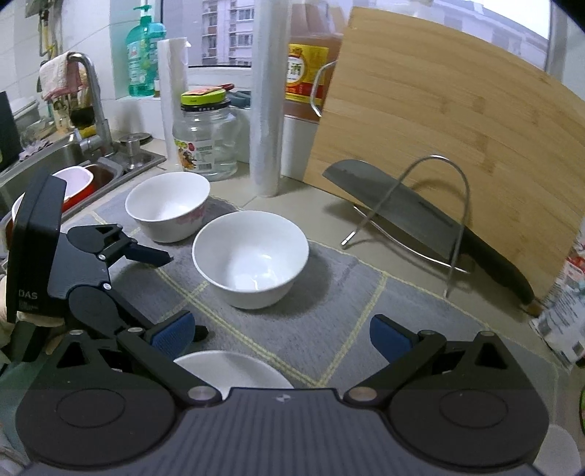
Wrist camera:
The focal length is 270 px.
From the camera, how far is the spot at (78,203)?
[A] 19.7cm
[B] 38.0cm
B
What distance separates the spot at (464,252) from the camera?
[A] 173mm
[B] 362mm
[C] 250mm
C
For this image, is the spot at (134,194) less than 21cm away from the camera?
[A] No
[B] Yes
A
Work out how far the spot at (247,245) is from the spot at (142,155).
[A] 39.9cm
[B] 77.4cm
A
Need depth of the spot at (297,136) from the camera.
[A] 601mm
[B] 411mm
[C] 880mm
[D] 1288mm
B
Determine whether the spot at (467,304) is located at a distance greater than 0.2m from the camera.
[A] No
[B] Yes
B
